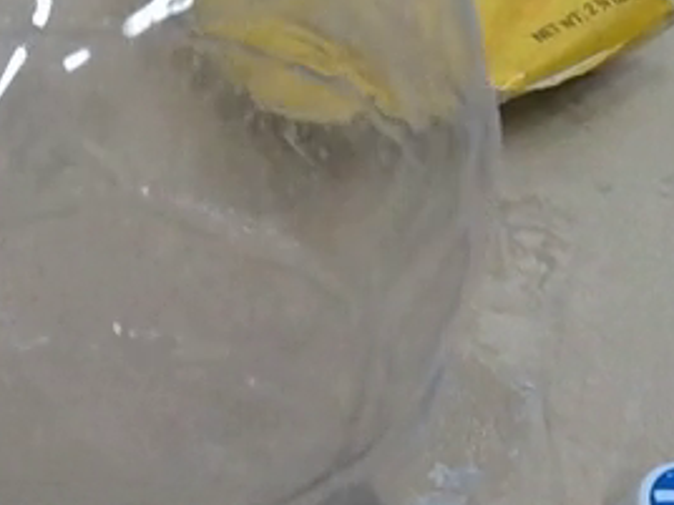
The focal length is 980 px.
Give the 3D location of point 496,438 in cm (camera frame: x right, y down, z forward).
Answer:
(4.0, 4.8, 25.4)

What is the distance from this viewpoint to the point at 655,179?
1.106 ft

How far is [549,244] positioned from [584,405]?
0.059m

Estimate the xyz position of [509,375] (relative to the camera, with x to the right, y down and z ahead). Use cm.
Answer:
(4.5, 3.3, 26.9)

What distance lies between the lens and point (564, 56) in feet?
1.097

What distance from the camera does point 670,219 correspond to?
1.063 ft

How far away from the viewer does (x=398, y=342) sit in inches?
10.44

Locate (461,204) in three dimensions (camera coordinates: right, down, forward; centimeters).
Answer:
(3.7, -1.4, 31.1)

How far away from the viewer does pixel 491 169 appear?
32.6 cm

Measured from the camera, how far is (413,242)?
0.953 feet

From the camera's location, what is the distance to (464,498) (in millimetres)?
240

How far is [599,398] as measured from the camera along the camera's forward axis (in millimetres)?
269

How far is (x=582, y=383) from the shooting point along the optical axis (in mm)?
272

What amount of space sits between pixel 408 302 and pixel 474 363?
24 mm
